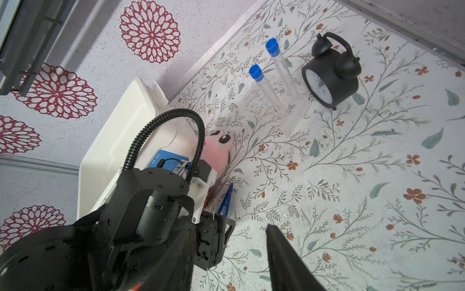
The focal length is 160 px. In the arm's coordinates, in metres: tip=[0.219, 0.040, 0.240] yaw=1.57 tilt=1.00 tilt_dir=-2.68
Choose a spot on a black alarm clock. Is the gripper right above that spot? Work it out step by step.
Black alarm clock: at (329, 80)
Spot straight below the gripper: (309, 219)
Offset right in the image ≈ 0.075 m
Offset up in the image ≈ 0.182 m
Image right, in the arm's axes = (cos(yaw), sin(yaw)) = (cos(1.57), sin(1.57)) = (0.001, 1.000)
Image up, in the arm's axes = (-sin(yaw), cos(yaw)) = (-1.000, 0.001)
Move = offset right × image right + offset up × image up = 0.075 × (0.001, 1.000) + 0.182 × (-1.000, 0.001) = (-0.182, 0.075) m
Target = tip + move = (0.219, 0.040) + (-0.182, 0.075) = (0.037, 0.115) m
Length of the move = √((-0.182)² + 0.075²) = 0.197 m
Lined up (within 0.02 m)? 0.197 ≥ 0.02, so no
